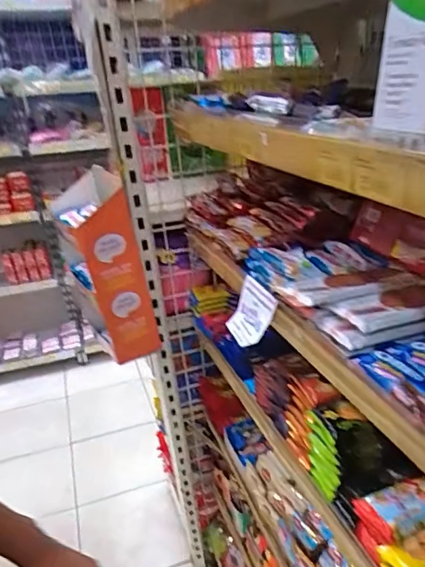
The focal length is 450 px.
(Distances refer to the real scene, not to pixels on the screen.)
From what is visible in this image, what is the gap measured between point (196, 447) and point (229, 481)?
0.192 metres

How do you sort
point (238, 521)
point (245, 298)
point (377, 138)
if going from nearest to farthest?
point (377, 138)
point (245, 298)
point (238, 521)

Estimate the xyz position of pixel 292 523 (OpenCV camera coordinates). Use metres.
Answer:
(0.143, 0.432, 0.736)

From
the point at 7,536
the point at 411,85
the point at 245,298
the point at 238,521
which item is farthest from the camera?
the point at 238,521

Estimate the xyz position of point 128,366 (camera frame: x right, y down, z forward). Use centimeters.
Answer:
(-51.2, 53.3, 277.1)

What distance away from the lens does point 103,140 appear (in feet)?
9.032

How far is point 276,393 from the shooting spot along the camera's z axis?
0.663 metres

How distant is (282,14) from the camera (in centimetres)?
91.3

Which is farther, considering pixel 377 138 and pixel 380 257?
pixel 380 257

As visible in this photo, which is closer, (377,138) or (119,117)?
(377,138)

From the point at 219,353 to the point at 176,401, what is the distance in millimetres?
284

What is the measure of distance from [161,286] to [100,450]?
138.9 centimetres

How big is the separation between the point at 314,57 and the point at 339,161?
86.1 centimetres

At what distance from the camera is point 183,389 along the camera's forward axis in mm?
1164

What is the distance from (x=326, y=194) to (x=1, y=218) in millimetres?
2331

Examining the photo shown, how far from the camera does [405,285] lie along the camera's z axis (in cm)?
56.9

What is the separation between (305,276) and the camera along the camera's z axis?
1.944 ft

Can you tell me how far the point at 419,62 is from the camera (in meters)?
0.334

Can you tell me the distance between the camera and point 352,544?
1.606 ft

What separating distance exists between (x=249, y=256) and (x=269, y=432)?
0.906 ft

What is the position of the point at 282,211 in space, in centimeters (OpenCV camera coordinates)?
(12.5, -11.6, 83.0)

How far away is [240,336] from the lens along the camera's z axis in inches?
25.43

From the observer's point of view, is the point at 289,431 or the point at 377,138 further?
the point at 289,431
